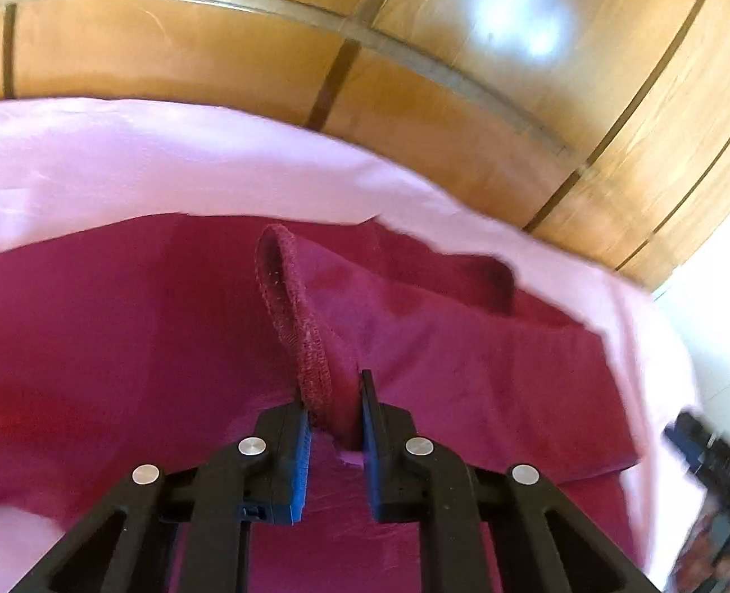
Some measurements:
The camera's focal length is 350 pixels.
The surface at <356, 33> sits 27 centimeters from the camera.
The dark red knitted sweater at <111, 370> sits 12 centimeters from the camera.
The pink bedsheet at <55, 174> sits 17 centimeters from the camera.
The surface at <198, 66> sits 26 centimeters from the camera.
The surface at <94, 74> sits 22 centimeters from the camera.
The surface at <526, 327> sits 26 centimeters from the camera.
